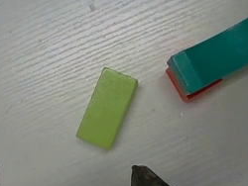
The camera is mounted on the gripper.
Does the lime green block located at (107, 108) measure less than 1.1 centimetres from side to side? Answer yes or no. no
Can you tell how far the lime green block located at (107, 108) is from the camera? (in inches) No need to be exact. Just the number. 10
